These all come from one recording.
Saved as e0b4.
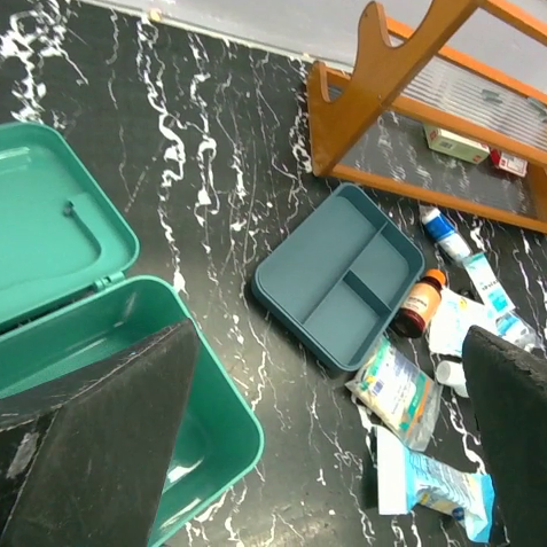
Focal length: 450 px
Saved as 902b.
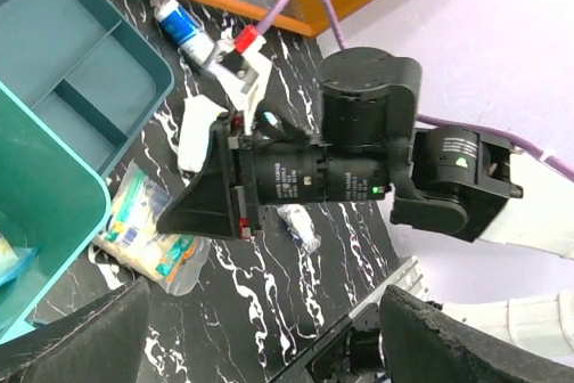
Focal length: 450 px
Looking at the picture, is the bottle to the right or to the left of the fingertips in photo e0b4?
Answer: right
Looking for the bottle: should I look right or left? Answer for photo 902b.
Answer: left
